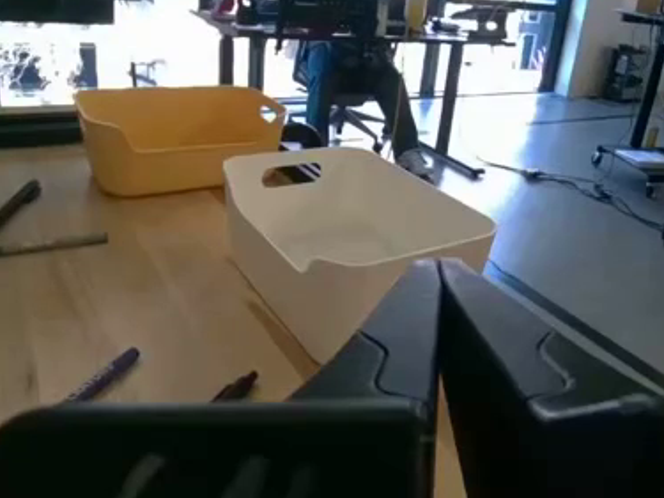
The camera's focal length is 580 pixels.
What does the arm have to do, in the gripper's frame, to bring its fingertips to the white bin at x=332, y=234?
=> 2.5in to the left, 6.7in down and 14.7in forward
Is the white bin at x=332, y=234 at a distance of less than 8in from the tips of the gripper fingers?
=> no
